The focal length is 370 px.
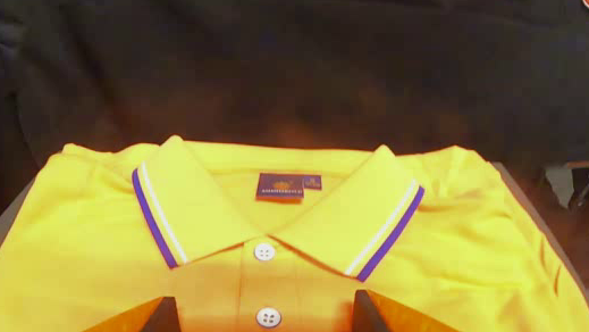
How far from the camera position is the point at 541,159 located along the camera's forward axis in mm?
812

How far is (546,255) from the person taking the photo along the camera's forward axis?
0.199 meters

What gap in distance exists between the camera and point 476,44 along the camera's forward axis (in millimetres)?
630

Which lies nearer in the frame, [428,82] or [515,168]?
[428,82]

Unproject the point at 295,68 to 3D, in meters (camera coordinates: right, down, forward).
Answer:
(0.004, -0.206, 0.668)

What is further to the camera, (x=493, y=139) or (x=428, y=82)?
(x=493, y=139)

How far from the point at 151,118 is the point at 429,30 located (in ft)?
1.939

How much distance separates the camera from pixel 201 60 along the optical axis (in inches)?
25.79

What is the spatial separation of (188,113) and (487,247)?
644 mm

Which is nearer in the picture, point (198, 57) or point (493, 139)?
point (198, 57)

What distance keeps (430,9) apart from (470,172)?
1.526 ft

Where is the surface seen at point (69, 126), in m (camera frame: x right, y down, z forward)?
(-0.488, -0.096, 0.701)

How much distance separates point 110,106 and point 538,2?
934mm

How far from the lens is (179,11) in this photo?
59.1cm

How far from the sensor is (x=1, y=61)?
0.517 m

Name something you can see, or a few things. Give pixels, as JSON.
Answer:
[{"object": "yellow polo shirt", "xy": [474, 267]}]

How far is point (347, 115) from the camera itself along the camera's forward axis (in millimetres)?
730

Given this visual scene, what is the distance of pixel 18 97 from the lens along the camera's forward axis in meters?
0.586
